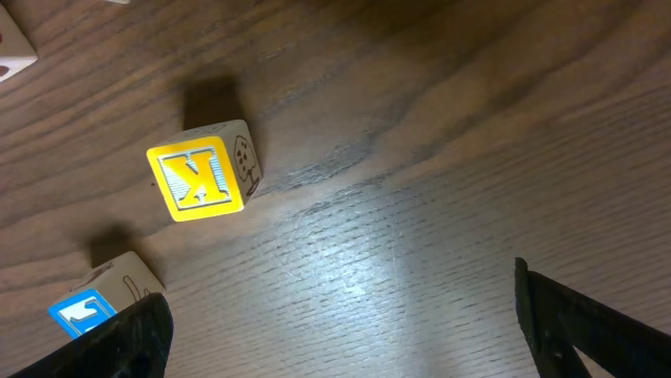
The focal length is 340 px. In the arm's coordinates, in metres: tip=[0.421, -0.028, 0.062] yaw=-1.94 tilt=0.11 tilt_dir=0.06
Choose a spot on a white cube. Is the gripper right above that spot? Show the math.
White cube: pixel (120, 282)
Going straight down, the gripper lands at: (339, 213)
Offset right in the picture: about -0.104 m
Offset up in the picture: about -0.031 m
Picture right, in the arm's axes = (cos(yaw), sin(yaw)) = (cos(-1.94), sin(-1.94)) = (-0.361, -0.933)
Picture up, in the arm's axes = (-sin(yaw), cos(yaw)) = (0.933, -0.361)
Move = offset right * picture right + offset up * picture up = -0.104 * (-0.361, -0.933) + (-0.031) * (0.933, -0.361) = (0.009, 0.108) m
Goal = tip + move = (0.421, -0.028) + (0.009, 0.108) = (0.430, 0.080) m
Length of the move = sqrt(0.009^2 + 0.108^2) = 0.108 m
Lined up (within 0.02 m)? 0.108 >= 0.02, so no
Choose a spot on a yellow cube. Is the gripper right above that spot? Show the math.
Yellow cube: pixel (203, 162)
Going straight down, the gripper lands at: (339, 213)
Offset right in the picture: about -0.049 m
Offset up in the picture: about 0.032 m
Picture right, in the arm's axes = (cos(yaw), sin(yaw)) = (cos(-1.94), sin(-1.94)) = (-0.361, -0.933)
Picture up, in the arm's axes = (-sin(yaw), cos(yaw)) = (0.933, -0.361)
Move = offset right * picture right + offset up * picture up = -0.049 * (-0.361, -0.933) + 0.032 * (0.933, -0.361) = (0.048, 0.034) m
Goal = tip + move = (0.421, -0.028) + (0.048, 0.034) = (0.469, 0.006) m
Length of the move = sqrt(0.048^2 + 0.034^2) = 0.059 m
Lined up (within 0.02 m)? 0.059 >= 0.02, so no
